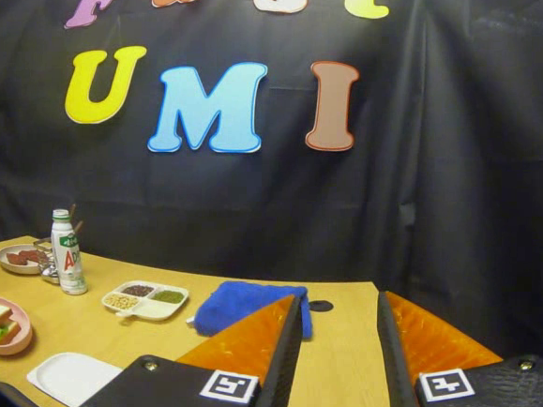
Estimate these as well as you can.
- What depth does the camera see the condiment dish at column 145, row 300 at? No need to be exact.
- 22 in
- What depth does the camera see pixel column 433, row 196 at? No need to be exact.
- 30 in
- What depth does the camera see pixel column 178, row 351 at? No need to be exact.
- 17 in
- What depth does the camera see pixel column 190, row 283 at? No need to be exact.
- 28 in
